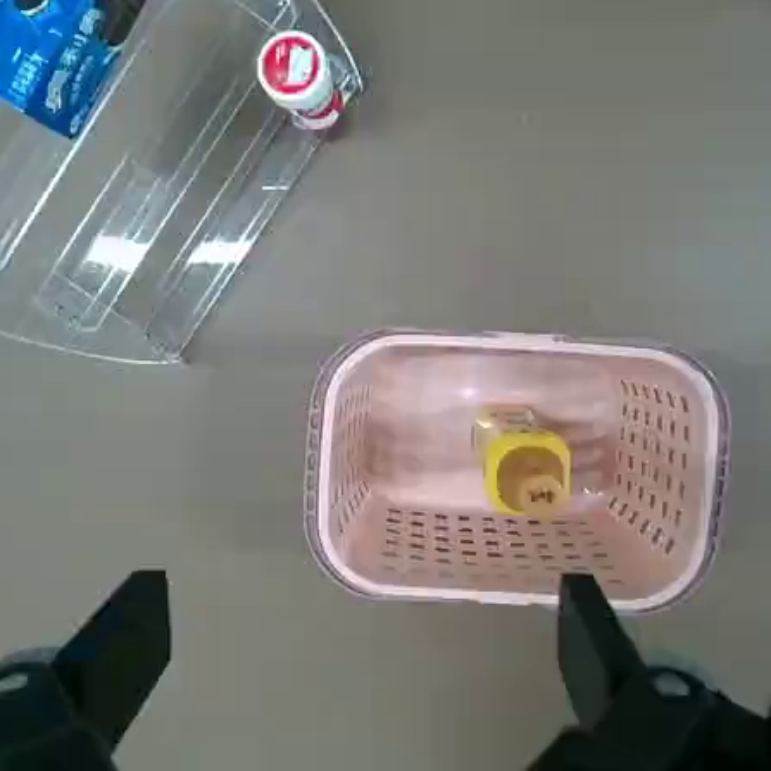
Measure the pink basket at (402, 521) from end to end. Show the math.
True span ≈ 30.0 cm
Endpoints: (307, 456), (724, 482)
Apparent span = √((724 - 307)² + (482 - 456)²) = 418 px
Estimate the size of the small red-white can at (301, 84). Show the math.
True span ≈ 8.7 cm
Endpoints: (276, 34), (323, 128)
Apparent span = √((323 - 276)² + (128 - 34)²) = 105 px
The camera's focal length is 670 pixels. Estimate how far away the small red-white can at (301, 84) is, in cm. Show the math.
Depth = focal length × true span / apparent span = 670 × 8.7 / 105 = 55.5 cm
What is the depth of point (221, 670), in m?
0.679
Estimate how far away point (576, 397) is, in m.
0.643
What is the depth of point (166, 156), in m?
0.635
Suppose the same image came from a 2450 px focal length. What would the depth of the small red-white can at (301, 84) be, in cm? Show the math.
Depth = focal length × true span / apparent span = 2450 × 8.7 / 105 = 203.0 cm
